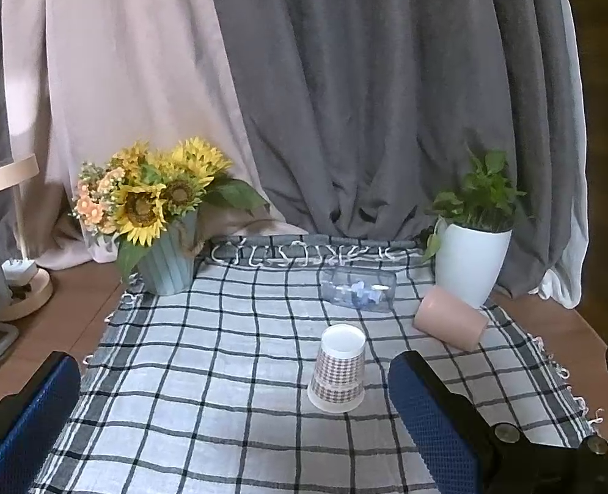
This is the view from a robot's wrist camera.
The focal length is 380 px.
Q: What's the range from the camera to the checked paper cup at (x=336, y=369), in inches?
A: The checked paper cup at (x=336, y=369) sits about 16.5 in away.
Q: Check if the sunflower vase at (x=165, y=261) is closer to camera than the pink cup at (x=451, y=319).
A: no
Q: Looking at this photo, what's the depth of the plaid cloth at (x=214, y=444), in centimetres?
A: I'd say 38.1 cm.
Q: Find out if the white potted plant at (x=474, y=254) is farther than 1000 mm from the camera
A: no
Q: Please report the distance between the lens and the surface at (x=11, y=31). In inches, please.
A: Estimated at 20.0 in.
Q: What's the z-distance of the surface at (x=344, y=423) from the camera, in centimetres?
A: About 42.1 cm.
